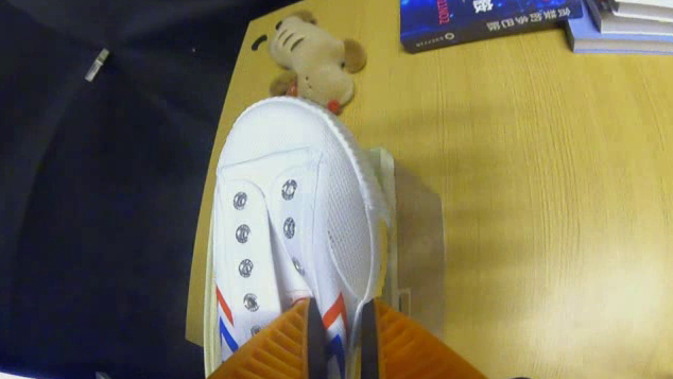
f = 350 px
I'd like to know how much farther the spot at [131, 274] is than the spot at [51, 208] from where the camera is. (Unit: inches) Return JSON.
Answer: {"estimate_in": 5.6}
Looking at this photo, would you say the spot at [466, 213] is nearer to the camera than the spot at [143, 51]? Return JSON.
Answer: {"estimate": true}
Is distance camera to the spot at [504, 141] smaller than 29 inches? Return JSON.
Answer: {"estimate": true}
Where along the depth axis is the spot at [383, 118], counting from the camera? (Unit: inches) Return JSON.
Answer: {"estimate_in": 18.9}
